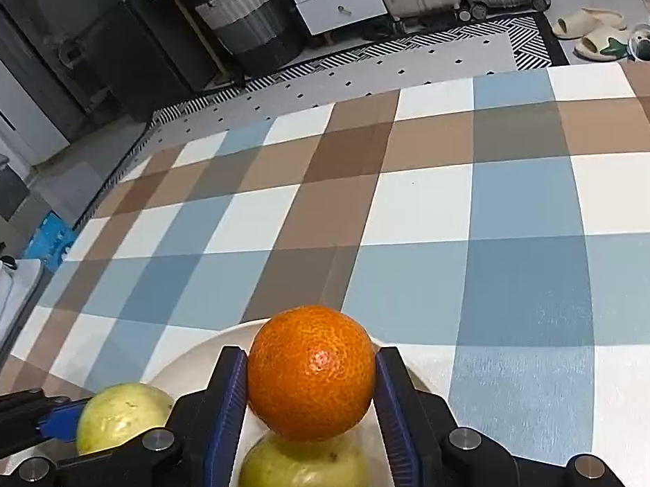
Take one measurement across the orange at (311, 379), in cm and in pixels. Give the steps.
Physical size ≈ 3.8 cm
Endpoints: (311, 305), (311, 440)
Size in the image = 440 − 305 = 135 px
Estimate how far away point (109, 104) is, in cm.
236.4
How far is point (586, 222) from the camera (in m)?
0.19
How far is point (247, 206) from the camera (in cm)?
33.7
